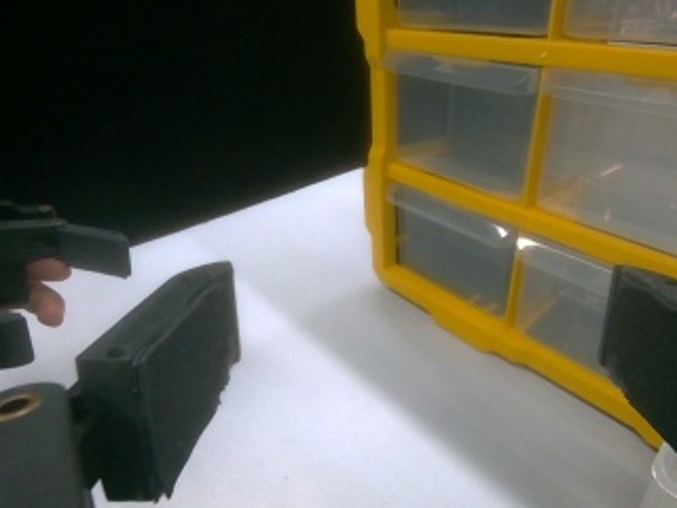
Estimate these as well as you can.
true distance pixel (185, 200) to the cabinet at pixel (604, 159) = 0.451 meters
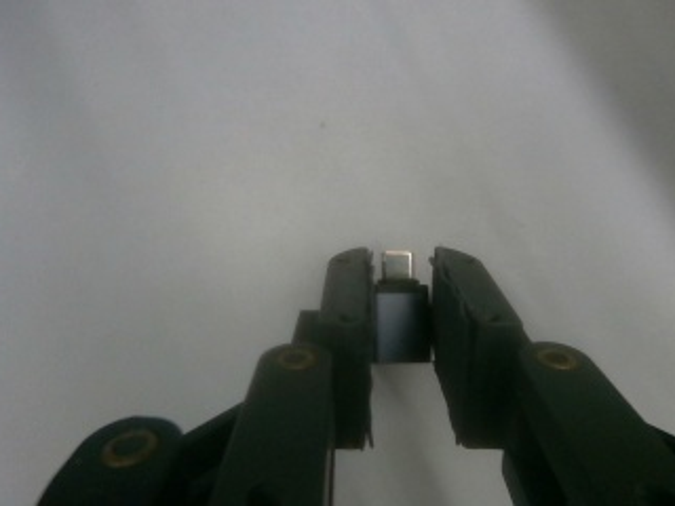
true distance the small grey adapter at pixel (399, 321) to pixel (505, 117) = 0.083 meters
